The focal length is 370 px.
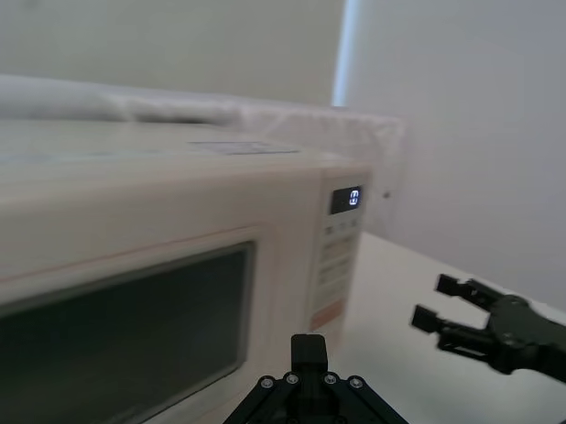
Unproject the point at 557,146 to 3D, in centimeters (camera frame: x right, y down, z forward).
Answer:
(58.6, -14.1, 76.4)

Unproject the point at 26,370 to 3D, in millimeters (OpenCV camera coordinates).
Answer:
(-134, 83, 188)

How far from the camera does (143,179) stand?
207mm

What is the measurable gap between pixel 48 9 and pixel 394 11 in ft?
2.598

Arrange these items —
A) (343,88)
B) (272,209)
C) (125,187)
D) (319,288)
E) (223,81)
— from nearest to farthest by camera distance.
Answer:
(125,187), (272,209), (319,288), (223,81), (343,88)

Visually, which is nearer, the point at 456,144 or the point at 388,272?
the point at 388,272

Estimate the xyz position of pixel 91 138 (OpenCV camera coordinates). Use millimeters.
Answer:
(-165, -63, 312)

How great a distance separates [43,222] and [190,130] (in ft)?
1.005

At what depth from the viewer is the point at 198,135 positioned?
0.421m

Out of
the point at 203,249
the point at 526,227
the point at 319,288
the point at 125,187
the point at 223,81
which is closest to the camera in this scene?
the point at 125,187

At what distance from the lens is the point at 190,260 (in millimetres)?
241

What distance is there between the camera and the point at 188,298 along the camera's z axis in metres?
0.253

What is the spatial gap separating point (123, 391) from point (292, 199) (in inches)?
7.14

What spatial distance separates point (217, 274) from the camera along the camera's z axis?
265 millimetres

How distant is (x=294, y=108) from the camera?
2.300ft

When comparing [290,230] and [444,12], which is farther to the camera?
[444,12]

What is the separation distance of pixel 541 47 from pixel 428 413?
0.775 m

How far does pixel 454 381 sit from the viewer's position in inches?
17.52

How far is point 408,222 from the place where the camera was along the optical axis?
1009mm

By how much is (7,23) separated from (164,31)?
0.694 feet

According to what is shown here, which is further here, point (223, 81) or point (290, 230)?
point (223, 81)

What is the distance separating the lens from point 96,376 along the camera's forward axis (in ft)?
0.721

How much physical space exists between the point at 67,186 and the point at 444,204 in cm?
92.6
